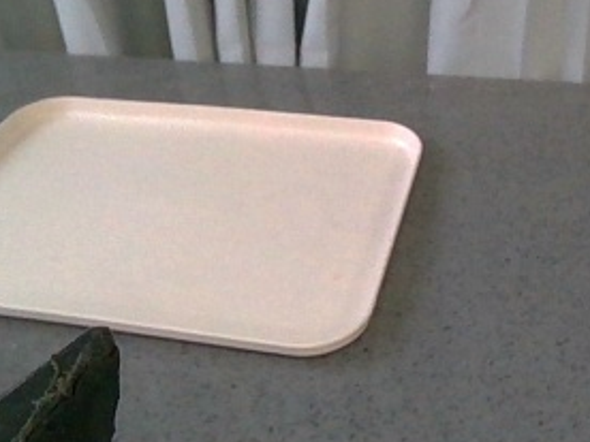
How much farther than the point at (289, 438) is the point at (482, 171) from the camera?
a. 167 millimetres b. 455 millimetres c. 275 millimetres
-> a.
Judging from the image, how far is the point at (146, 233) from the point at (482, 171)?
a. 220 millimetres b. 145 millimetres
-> a.
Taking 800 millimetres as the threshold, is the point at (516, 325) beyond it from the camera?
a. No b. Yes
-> a.
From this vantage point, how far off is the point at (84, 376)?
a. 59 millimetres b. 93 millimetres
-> b.
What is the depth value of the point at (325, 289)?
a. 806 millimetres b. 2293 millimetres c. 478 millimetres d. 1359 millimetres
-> c.
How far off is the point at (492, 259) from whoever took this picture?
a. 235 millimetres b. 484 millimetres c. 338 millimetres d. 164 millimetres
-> b.
